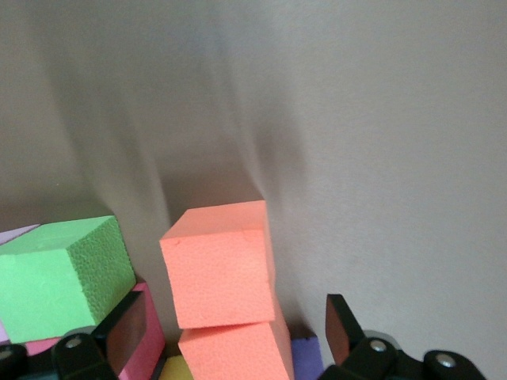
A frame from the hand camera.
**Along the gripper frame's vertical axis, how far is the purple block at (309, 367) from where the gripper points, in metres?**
Down: 0.076 m.

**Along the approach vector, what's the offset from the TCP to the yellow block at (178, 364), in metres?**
0.084 m.

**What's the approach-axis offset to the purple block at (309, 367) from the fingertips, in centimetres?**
6.2 cm.

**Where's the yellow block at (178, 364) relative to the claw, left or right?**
Left.

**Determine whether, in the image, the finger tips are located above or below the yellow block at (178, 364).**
Above.

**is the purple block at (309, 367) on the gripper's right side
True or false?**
True.

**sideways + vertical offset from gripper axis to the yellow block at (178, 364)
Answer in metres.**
Left: 0.055 m, down: 0.089 m.

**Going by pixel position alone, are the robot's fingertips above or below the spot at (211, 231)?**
Below.

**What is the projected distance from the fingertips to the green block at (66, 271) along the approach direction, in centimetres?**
1.9 cm.

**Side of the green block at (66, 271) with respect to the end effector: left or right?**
Left.

